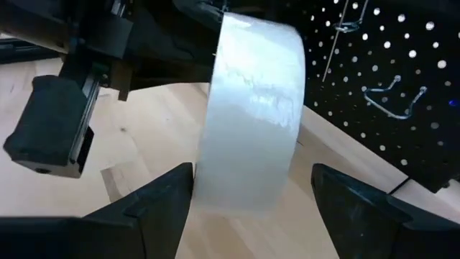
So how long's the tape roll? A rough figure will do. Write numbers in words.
eighty-seven millimetres
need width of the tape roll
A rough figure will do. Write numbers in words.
thirty-six millimetres
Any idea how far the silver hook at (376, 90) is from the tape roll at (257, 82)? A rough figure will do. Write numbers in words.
two hundred sixteen millimetres
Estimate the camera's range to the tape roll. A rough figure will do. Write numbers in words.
eighty-nine millimetres
